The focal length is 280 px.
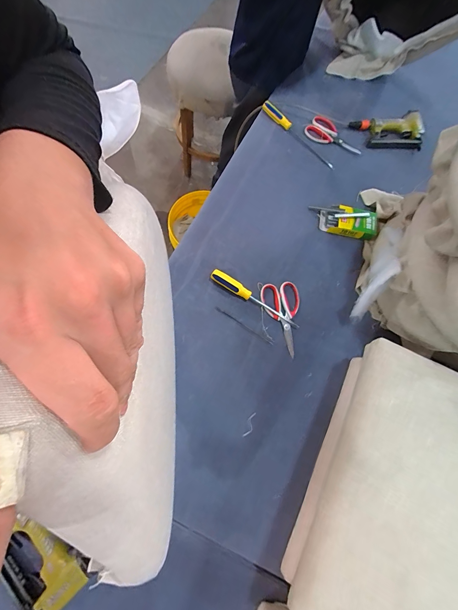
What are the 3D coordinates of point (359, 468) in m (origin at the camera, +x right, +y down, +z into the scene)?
(0.212, 0.263, 0.477)

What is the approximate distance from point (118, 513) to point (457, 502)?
0.510m

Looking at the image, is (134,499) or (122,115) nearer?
(134,499)

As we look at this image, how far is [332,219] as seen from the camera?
786mm

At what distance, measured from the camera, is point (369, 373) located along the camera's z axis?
1.740ft

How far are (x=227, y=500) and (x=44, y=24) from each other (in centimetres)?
77.7

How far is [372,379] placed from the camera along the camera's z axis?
52.2 cm

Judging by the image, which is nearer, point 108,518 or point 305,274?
point 108,518

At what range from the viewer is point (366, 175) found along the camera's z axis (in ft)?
2.891

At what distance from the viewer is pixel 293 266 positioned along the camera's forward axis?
77.1 centimetres

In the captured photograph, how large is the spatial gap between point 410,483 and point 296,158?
86.4 centimetres

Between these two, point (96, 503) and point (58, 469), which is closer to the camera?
point (58, 469)

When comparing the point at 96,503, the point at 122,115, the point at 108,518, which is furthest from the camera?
the point at 122,115

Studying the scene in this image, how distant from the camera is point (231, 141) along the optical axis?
4.152 feet

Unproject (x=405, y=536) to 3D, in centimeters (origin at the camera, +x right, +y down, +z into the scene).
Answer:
(25.8, 33.7, 43.8)

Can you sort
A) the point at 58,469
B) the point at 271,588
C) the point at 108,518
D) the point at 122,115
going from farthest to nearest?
the point at 271,588, the point at 122,115, the point at 108,518, the point at 58,469

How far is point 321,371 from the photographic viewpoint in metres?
0.694

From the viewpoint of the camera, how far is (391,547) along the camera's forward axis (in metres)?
0.435

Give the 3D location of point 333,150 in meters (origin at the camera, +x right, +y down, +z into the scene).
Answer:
(0.341, -0.504, 0.883)

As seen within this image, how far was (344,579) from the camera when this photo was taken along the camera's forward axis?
42.4 cm

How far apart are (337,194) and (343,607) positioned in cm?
89.9

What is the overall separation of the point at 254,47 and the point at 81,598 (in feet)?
4.669

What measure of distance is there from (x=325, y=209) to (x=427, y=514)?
0.683 metres
